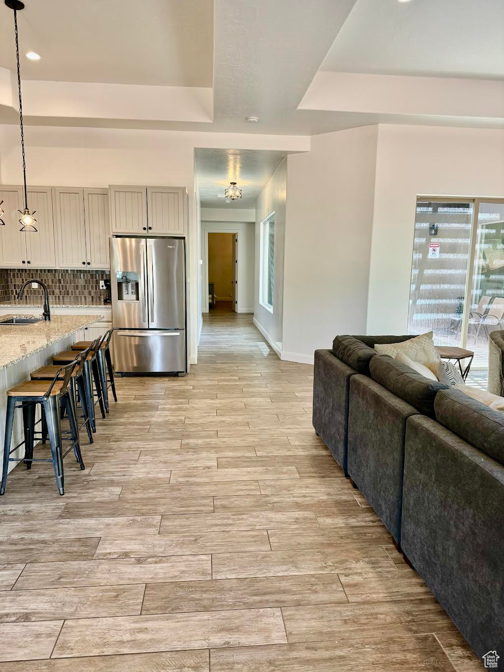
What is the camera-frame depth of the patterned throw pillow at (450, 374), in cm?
275.2
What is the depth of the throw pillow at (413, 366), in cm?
279.3
